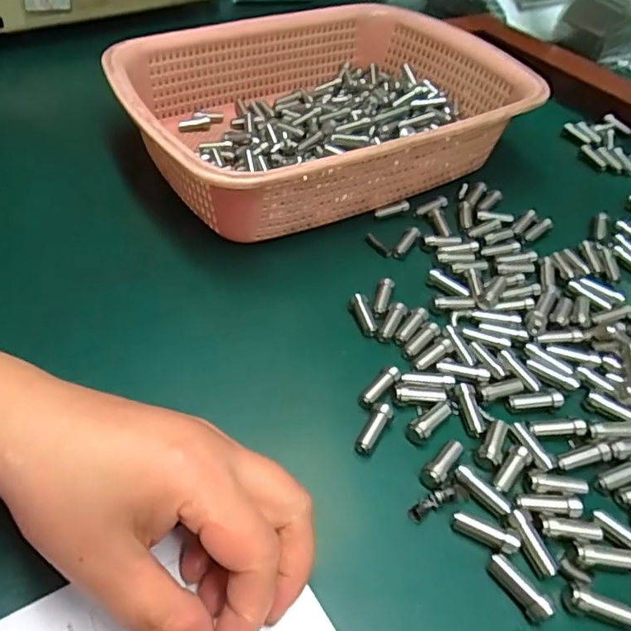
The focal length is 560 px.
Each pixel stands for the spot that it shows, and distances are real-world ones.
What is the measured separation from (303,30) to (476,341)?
32.6 centimetres

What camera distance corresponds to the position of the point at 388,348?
0.330m

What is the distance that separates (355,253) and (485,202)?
0.118m

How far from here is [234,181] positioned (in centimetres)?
30.7

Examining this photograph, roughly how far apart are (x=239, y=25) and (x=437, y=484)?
388 mm

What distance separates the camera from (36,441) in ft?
0.608

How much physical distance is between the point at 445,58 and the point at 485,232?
0.203 meters

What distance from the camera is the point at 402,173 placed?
395 millimetres

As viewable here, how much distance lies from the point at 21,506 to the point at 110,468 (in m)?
0.034

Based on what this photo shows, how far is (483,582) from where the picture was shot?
25.2 centimetres

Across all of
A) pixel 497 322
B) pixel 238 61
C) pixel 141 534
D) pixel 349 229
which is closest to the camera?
pixel 141 534

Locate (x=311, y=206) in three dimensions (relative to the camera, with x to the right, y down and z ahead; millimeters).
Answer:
(-4, -72, 368)

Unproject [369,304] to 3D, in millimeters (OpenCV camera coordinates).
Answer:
(31, -7, 344)

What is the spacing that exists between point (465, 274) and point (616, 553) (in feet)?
0.574

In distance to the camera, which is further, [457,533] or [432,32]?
[432,32]

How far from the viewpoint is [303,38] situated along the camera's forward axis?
0.494 m

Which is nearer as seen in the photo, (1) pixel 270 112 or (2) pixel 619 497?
(2) pixel 619 497

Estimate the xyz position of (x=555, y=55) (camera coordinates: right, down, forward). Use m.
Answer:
(0.283, -0.312, 0.696)

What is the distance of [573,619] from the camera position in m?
0.246

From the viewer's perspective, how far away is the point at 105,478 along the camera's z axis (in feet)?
0.594

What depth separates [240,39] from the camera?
46.0cm

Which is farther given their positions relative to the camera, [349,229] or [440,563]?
[349,229]

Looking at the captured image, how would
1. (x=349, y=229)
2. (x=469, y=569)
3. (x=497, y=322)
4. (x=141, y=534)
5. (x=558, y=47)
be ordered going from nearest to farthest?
(x=141, y=534) < (x=469, y=569) < (x=497, y=322) < (x=349, y=229) < (x=558, y=47)
